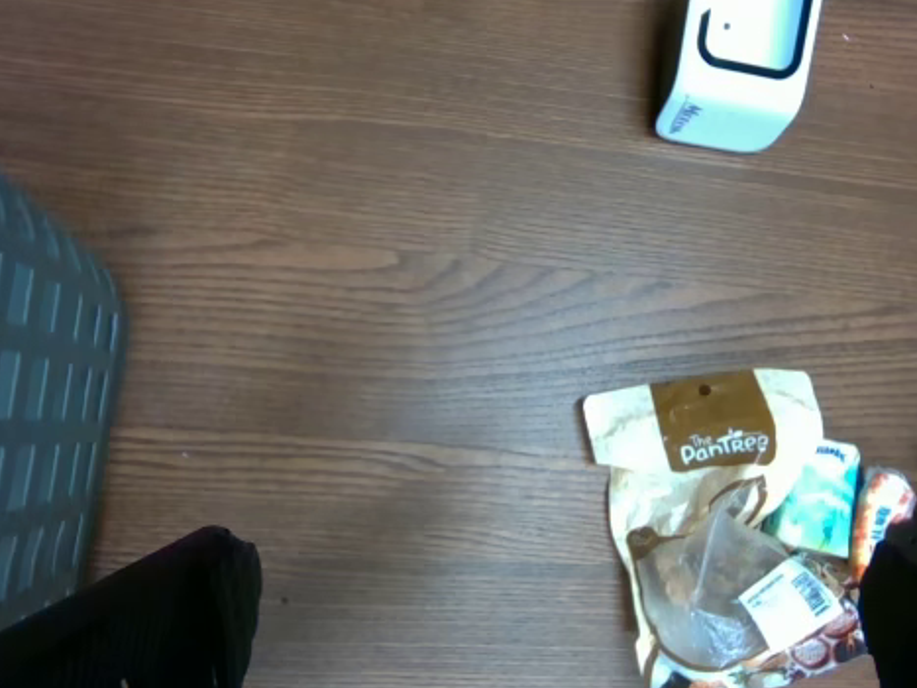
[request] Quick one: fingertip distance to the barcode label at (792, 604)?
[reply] 32.9 cm
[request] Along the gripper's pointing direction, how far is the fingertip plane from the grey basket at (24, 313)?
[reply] 16.2 cm
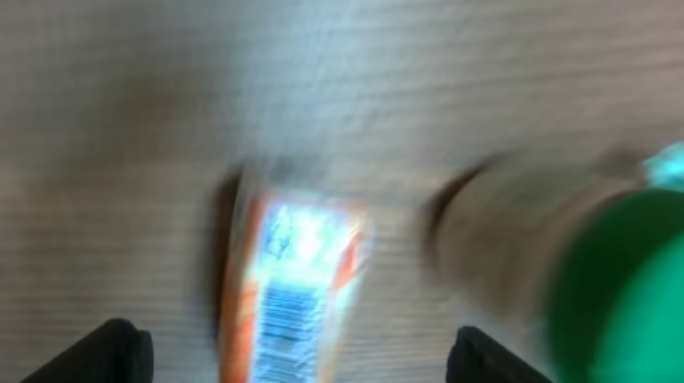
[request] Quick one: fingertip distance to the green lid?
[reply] 7.5 cm
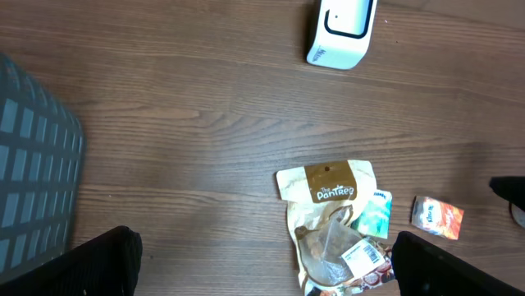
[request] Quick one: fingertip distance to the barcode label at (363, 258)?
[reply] 32.9 cm
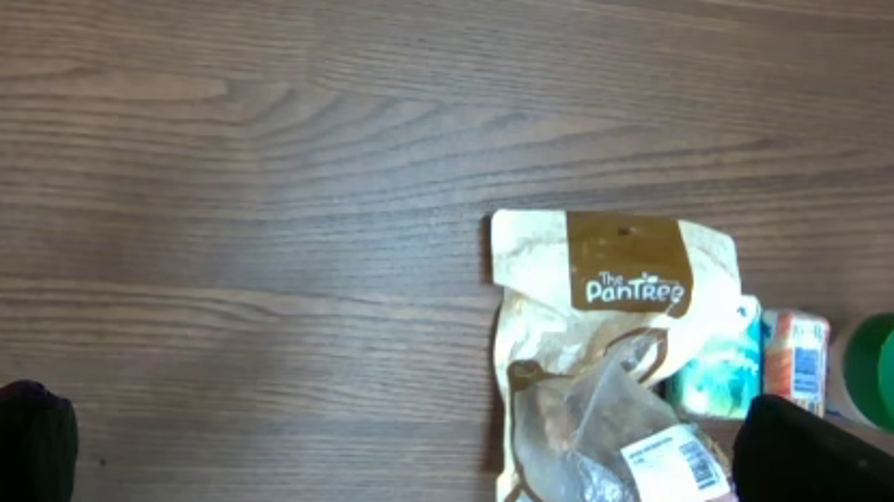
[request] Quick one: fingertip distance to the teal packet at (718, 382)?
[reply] 38.7 cm
